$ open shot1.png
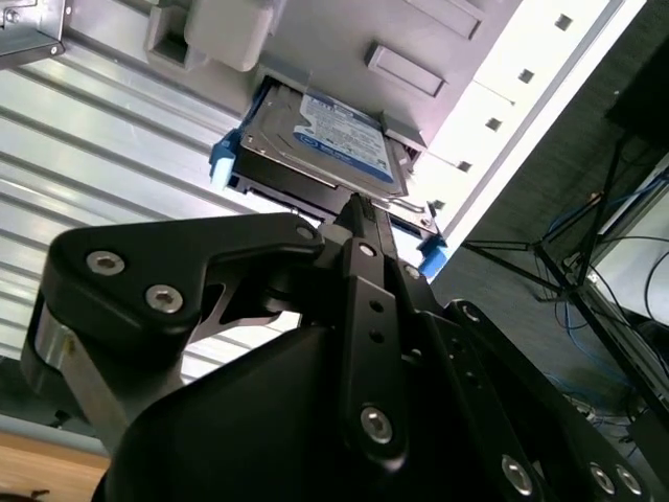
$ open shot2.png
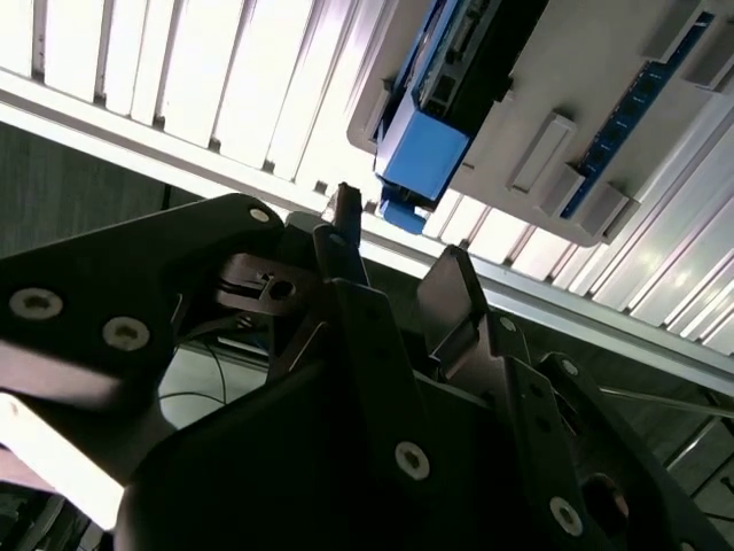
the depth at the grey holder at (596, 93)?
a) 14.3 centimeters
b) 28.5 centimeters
b
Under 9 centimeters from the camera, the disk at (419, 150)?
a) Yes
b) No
b
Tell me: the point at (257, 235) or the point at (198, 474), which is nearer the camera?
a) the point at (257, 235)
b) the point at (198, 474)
b
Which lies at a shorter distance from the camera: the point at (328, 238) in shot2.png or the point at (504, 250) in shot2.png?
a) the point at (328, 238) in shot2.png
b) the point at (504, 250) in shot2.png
a
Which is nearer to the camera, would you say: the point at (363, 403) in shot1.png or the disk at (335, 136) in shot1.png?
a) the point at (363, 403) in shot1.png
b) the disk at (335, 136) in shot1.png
a
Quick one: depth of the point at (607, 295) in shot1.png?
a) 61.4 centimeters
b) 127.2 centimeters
b
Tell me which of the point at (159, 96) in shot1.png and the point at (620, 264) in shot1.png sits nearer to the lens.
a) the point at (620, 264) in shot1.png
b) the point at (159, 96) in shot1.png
b
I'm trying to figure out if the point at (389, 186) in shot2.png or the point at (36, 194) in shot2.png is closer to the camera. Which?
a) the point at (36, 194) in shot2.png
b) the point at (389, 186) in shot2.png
b
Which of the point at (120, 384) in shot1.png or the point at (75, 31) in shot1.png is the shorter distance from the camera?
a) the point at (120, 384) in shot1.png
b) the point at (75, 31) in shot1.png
a
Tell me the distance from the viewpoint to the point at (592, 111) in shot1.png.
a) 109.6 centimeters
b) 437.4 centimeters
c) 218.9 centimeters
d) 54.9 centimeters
a
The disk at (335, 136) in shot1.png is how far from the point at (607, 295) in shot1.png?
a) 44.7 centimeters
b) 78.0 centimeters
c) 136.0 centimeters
c
